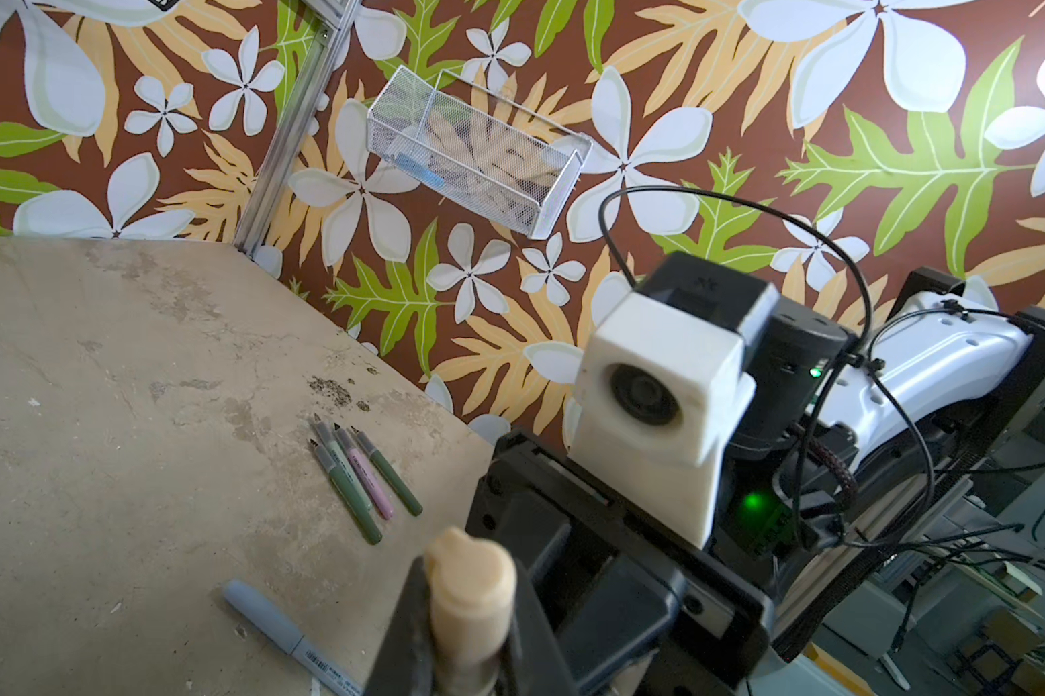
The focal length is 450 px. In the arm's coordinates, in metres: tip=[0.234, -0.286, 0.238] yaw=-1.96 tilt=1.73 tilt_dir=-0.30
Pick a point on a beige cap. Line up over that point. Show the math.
Beige cap: at (470, 566)
Going straight down, the gripper lands: below the image
Offset right in the image: about -0.010 m
Offset up in the image: about -0.019 m (measured parallel to the ground, though from here the point appears above the landing spot)
Image right, in the arm's axes = (cos(yaw), sin(yaw)) = (cos(-1.96), sin(-1.96)) = (-0.379, -0.925)
Image up, in the arm's axes = (-sin(yaw), cos(yaw)) = (0.925, -0.379)
Move = offset right * image right + offset up * image up = -0.010 * (-0.379, -0.925) + (-0.019) * (0.925, -0.379) = (-0.014, 0.016) m
Target = tip + move = (0.234, -0.286) + (-0.014, 0.016) = (0.220, -0.270) m
Length of the move = sqrt((-0.014)^2 + 0.016^2) = 0.021 m
Lined up already (within 0.02 m)? 0.021 >= 0.02, so no
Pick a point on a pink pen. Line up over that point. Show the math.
Pink pen: at (367, 474)
Going straight down, the gripper lands: below the image
Offset right in the image: about 0.007 m
Offset up in the image: about 0.327 m
Image right, in the arm's axes = (cos(yaw), sin(yaw)) = (cos(-1.96), sin(-1.96)) = (-0.379, -0.925)
Image up, in the arm's axes = (-sin(yaw), cos(yaw)) = (0.925, -0.379)
Move = offset right * image right + offset up * image up = 0.007 * (-0.379, -0.925) + 0.327 * (0.925, -0.379) = (0.300, -0.130) m
Target = tip + move = (0.234, -0.286) + (0.300, -0.130) = (0.534, -0.416) m
Length of the move = sqrt(0.300^2 + (-0.130)^2) = 0.327 m
Lined up already (within 0.02 m)? 0.327 >= 0.02, so no
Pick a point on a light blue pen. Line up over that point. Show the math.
Light blue pen: at (246, 600)
Going straight down, the gripper lands: below the image
Offset right in the image: about -0.040 m
Offset up in the image: about 0.162 m
Image right, in the arm's axes = (cos(yaw), sin(yaw)) = (cos(-1.96), sin(-1.96)) = (-0.379, -0.925)
Image up, in the arm's axes = (-sin(yaw), cos(yaw)) = (0.925, -0.379)
Move = offset right * image right + offset up * image up = -0.040 * (-0.379, -0.925) + 0.162 * (0.925, -0.379) = (0.165, -0.024) m
Target = tip + move = (0.234, -0.286) + (0.165, -0.024) = (0.399, -0.310) m
Length of the move = sqrt(0.165^2 + (-0.024)^2) = 0.167 m
Lined up already (within 0.02 m)? 0.167 >= 0.02, so no
